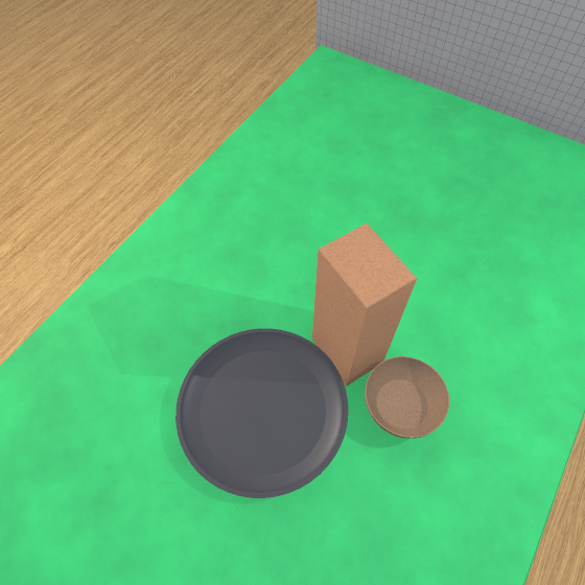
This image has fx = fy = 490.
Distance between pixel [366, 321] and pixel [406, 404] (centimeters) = 16.6
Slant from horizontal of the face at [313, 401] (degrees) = 0
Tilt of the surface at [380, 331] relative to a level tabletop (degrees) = 90
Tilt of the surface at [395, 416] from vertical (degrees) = 90
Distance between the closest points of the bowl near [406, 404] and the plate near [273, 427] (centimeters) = 2.0
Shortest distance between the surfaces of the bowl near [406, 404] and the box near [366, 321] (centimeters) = 0.6
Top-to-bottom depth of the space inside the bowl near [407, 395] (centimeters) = 2.9
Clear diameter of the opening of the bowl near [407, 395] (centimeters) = 8.5
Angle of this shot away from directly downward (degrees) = 30
